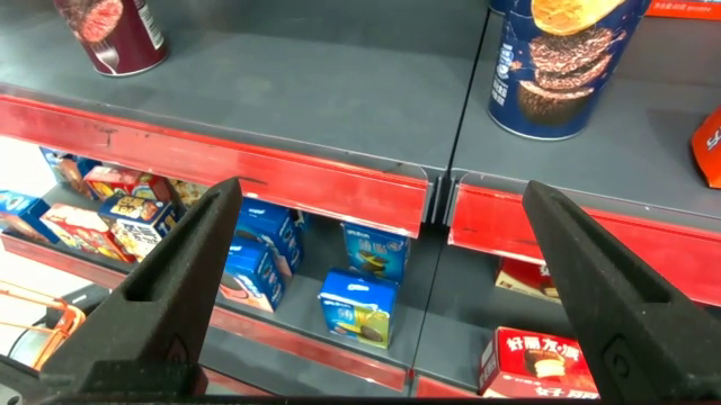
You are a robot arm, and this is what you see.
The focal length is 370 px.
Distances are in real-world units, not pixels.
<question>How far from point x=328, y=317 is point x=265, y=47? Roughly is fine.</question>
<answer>Just about 36cm.</answer>
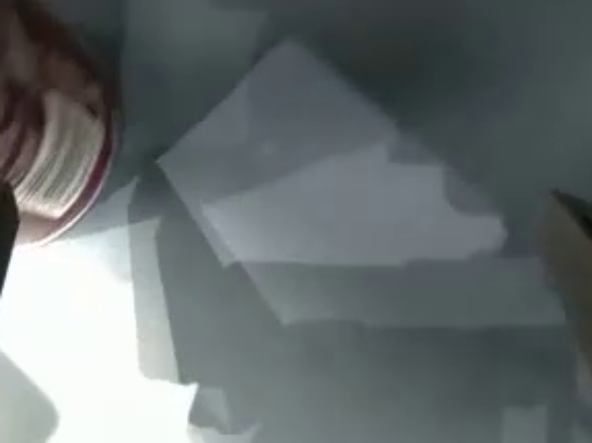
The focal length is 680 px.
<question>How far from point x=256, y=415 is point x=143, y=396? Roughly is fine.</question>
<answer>Just about 3cm.</answer>
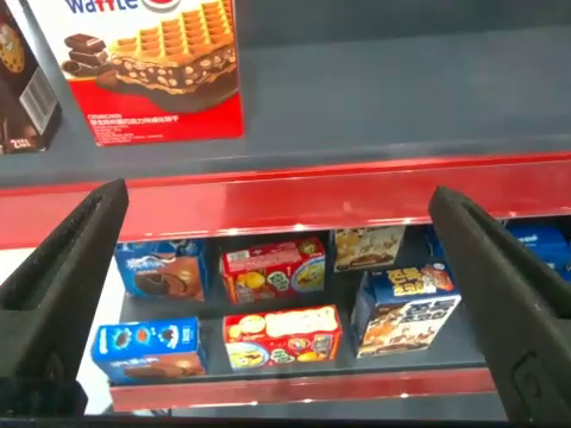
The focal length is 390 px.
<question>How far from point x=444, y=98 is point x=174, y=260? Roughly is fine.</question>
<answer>Just about 40cm.</answer>
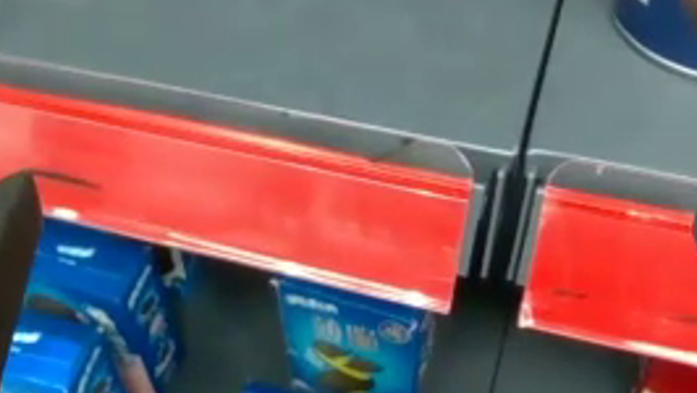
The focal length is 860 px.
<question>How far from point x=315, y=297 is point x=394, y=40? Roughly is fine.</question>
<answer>Just about 28cm.</answer>
